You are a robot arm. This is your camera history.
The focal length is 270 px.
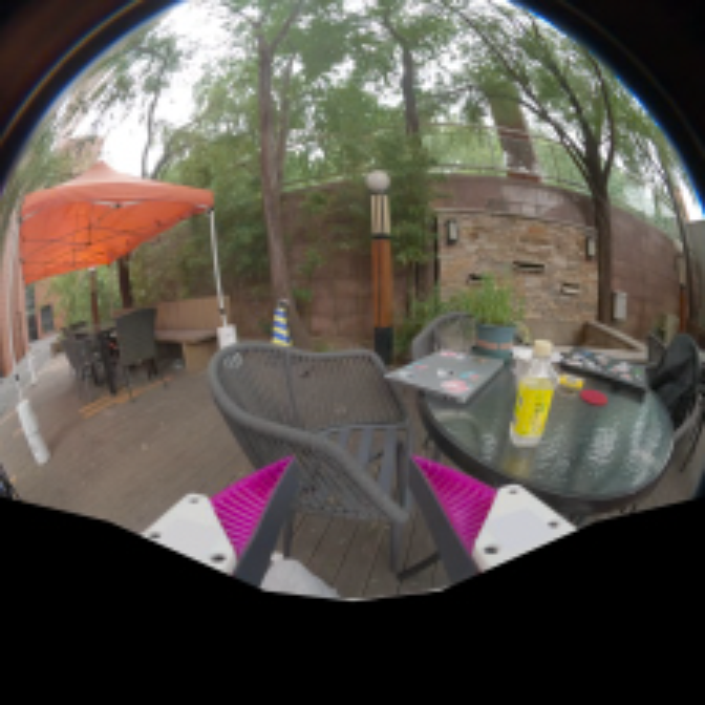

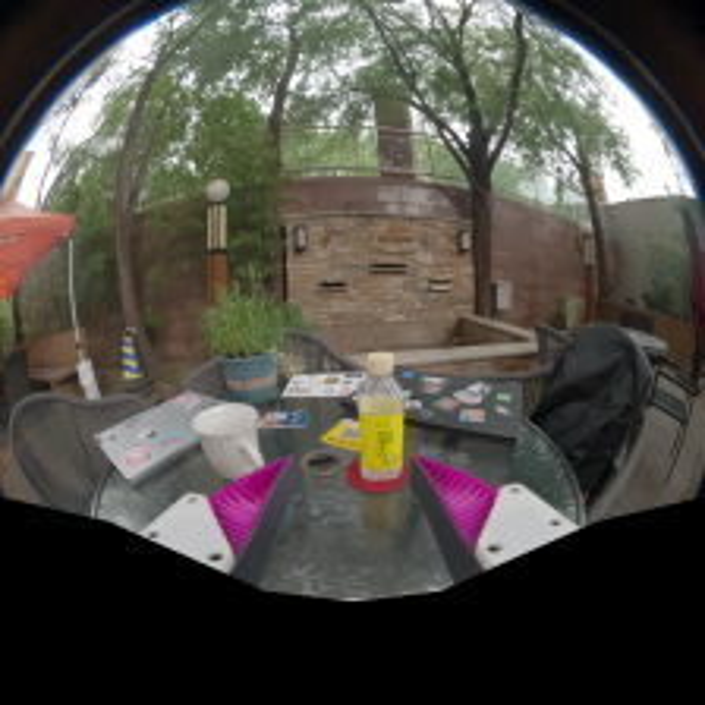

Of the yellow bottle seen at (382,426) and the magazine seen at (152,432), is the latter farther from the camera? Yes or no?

Yes

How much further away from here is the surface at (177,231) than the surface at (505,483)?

2.20m

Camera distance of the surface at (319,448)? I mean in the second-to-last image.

0.48m

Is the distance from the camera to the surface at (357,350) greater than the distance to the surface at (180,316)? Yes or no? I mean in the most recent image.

Yes

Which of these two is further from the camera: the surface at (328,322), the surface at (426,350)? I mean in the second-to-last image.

The surface at (328,322)

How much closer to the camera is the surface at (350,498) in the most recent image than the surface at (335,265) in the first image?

3.03m

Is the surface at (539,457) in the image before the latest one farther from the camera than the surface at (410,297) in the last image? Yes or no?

No

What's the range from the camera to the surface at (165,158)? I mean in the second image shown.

2.03m

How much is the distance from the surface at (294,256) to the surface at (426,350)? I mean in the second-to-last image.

2.66m

